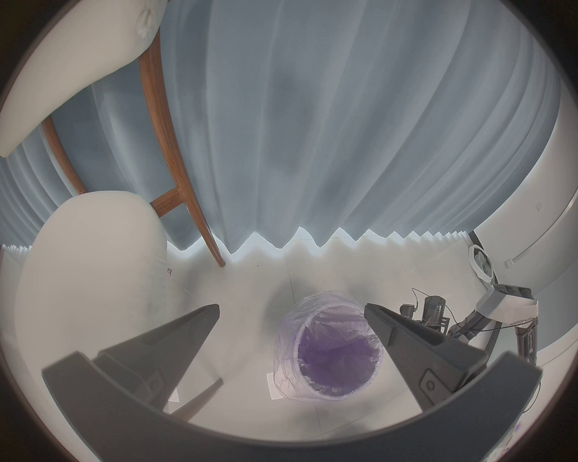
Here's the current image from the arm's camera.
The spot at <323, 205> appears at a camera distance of 565 mm.
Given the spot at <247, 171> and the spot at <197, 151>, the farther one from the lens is the spot at <247, 171>.
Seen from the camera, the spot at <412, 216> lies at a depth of 722 mm.
